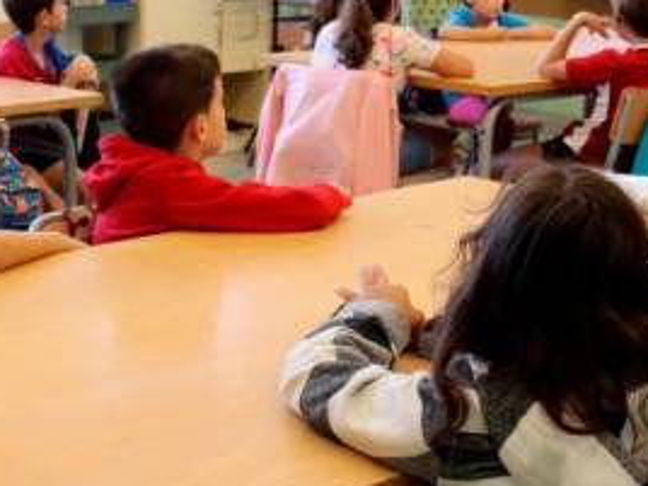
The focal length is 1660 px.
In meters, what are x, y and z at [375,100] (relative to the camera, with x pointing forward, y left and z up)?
(4.45, -0.13, 0.38)

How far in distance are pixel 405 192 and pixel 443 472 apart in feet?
4.64

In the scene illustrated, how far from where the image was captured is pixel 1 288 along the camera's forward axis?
2.30 m

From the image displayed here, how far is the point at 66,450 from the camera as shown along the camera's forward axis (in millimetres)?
1676

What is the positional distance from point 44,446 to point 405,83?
352 centimetres

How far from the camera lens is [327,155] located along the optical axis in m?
4.47

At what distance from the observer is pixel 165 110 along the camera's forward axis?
107 inches

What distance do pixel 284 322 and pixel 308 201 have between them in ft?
1.81

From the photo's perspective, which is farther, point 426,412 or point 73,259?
point 73,259

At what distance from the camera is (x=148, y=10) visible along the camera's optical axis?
739cm

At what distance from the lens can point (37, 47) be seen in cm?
492

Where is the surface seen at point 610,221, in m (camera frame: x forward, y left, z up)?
(1.63, -0.27, 0.02)

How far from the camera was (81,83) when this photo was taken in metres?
4.84

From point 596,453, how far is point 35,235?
3.78 feet

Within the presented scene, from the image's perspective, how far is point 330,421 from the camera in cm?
174

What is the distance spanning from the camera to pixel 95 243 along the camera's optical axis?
2768 millimetres

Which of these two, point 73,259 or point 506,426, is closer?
point 506,426

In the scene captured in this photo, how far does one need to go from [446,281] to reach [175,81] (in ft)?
1.98

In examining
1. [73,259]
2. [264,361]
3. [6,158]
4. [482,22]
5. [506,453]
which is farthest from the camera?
[482,22]

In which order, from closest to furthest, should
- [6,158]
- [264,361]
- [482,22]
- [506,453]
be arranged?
[506,453]
[264,361]
[6,158]
[482,22]

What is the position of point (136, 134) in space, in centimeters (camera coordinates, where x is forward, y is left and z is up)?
(277, 31, 18)

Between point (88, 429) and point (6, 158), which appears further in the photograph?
point (6, 158)

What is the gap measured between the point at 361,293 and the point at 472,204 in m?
0.83
